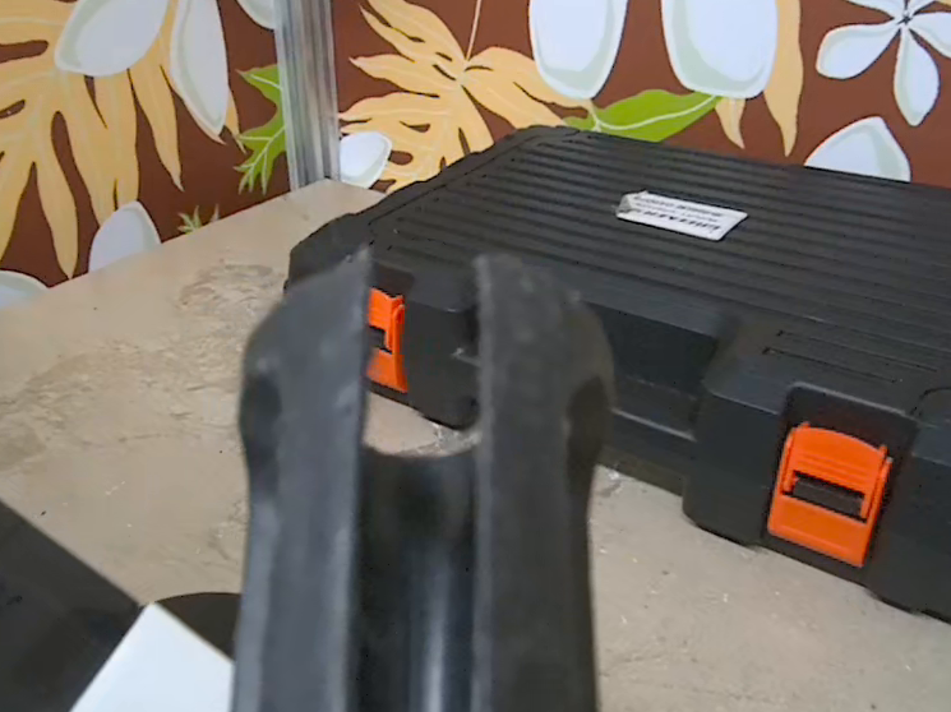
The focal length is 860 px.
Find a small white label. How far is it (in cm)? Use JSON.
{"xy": [659, 211], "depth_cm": 48.1}
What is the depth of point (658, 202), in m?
0.491
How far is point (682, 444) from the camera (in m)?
0.358
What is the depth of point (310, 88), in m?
0.800
